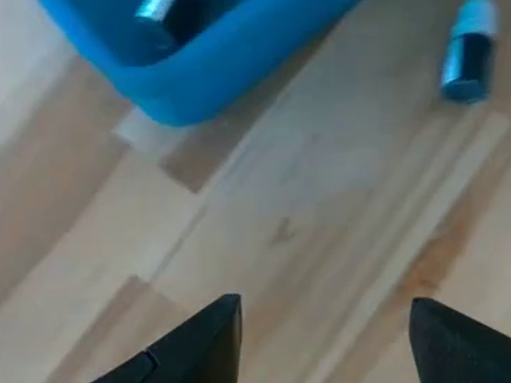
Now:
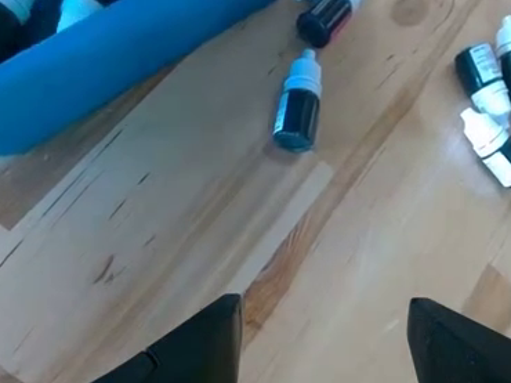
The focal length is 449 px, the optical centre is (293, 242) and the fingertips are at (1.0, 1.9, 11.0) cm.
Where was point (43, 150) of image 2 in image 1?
[221, 118]
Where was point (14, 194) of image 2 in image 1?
[198, 161]
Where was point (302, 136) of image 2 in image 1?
[478, 84]
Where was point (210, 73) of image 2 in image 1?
[374, 28]
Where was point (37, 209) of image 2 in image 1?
[219, 174]
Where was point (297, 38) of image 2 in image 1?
out of view
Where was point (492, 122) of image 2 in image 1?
out of view
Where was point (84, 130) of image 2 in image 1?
[256, 96]
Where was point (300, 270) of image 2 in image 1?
[475, 228]
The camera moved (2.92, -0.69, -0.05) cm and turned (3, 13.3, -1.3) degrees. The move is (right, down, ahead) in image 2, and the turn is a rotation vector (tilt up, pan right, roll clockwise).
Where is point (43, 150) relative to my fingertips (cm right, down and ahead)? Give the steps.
In image 1: (221, 118)
Lens distortion: small
Without the rotation = (221, 118) rotated by (-3, -13.3, 1.3) degrees = (112, 133)
Shift in x = 112 - 43 = 69 px
Pixels from centre = 112 - 293 = -181 px
Depth = (focal length · move right - pixels from centre · move ahead) / shift = (449 · 2.92 - (-181) · (-0.05)) / 69 = (1311.08 - 9.05) / 69 = 1302.03 / 69 = 18.9 cm
Right of the camera = (x - centre x) · depth / focal length = (43 - 293) · 18.9 / 449 = -10.5 cm
Down from the camera = (y - centre y) · depth / focal length = (150 - 242) · 18.9 / 449 = -3.9 cm
Offset = (right, down, depth) - fingertips = (-10.5, -3.9, 18.9) - (1.0, 1.9, 11.0) = (-11.5, -5.8, 7.9) cm
Is that point where the fingertips would close? no
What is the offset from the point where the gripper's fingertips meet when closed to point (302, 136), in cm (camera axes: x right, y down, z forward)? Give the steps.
In image 1: (478, 84)
Lens distortion: small
Without the rotation = (478, 84) rotated by (-3, -13.3, 1.3) degrees = (366, 122)
Shift in x = 366 - 302 = 64 px
Pixels from centre = 366 - 293 = 73 px
Depth = (focal length · move right - pixels from centre · move ahead) / shift = (449 · 2.92 - 73 · (-0.05)) / 64 = (1311.08 - (-3.65)) / 64 = 1314.73 / 64 = 20.5 cm
Right of the camera = (x - centre x) · depth / focal length = (302 - 293) · 20.5 / 449 = 0.4 cm
Down from the camera = (y - centre y) · depth / focal length = (136 - 242) · 20.5 / 449 = -4.8 cm
Offset = (right, down, depth) - fingertips = (0.4, -4.8, 20.5) - (1.0, 1.9, 11.0) = (-0.6, -6.7, 9.5) cm
Is that point where the fingertips would close? no
